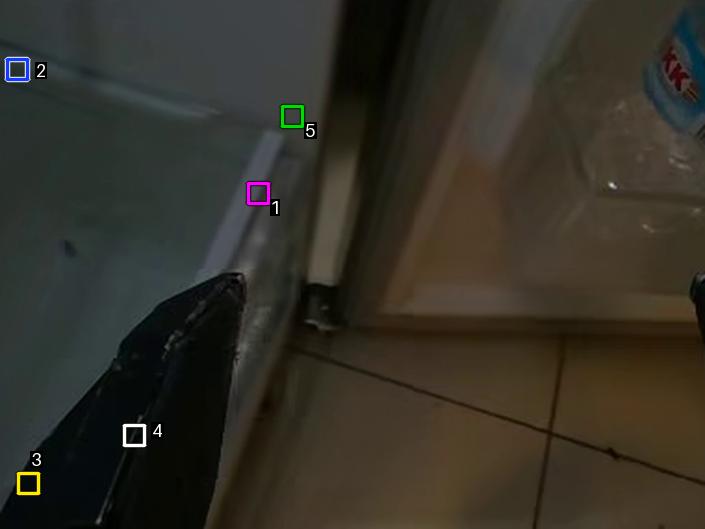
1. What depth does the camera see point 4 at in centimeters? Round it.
I'd estimate 8 centimetres.
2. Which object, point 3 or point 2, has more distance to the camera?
I think point 2.
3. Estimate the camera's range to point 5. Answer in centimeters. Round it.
Looks like 39 centimetres.
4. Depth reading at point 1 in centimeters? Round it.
Approximately 37 centimetres.
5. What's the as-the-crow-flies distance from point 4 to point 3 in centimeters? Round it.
About 1 centimetre.
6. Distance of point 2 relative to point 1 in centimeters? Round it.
Approximately 15 centimetres.
